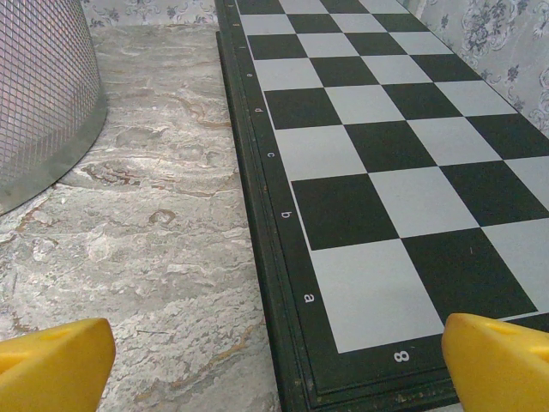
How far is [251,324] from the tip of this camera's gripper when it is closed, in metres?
0.068

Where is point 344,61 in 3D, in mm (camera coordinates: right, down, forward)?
(50, -105, 241)

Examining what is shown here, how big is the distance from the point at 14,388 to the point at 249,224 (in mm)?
138

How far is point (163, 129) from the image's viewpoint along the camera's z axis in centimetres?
24.4

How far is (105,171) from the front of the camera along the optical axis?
0.703 ft

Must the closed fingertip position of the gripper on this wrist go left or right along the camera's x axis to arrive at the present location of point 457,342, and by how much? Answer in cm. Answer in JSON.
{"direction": "right", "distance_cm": 4.7}

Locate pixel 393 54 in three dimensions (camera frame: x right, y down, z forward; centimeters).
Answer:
(8.9, -11.5, 25.3)

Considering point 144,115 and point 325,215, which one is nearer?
point 325,215

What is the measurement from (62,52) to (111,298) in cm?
14.1

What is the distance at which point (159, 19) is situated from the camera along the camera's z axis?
386 mm

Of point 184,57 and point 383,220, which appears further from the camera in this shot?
point 184,57

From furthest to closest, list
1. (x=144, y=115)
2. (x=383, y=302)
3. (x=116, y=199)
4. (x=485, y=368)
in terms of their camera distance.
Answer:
(x=144, y=115)
(x=116, y=199)
(x=383, y=302)
(x=485, y=368)

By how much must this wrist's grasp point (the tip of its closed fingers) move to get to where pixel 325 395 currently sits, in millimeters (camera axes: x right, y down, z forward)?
(15, 24, 12)

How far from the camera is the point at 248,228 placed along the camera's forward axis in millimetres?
192

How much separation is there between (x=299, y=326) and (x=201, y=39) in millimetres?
317

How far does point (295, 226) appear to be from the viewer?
0.145 m

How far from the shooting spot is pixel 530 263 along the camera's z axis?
13.9cm

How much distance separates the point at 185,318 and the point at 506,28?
367mm

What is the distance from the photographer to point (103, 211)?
0.635ft

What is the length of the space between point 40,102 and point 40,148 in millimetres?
26

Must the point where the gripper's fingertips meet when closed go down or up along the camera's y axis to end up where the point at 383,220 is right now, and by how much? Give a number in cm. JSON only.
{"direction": "up", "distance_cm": 2.9}

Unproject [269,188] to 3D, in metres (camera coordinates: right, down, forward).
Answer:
(-0.003, -0.009, 0.159)

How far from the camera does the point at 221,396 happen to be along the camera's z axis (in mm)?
137

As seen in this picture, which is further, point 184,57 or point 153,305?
point 184,57

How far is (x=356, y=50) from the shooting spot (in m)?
0.254

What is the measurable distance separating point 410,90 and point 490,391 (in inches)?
7.59

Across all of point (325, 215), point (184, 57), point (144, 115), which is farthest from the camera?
point (184, 57)
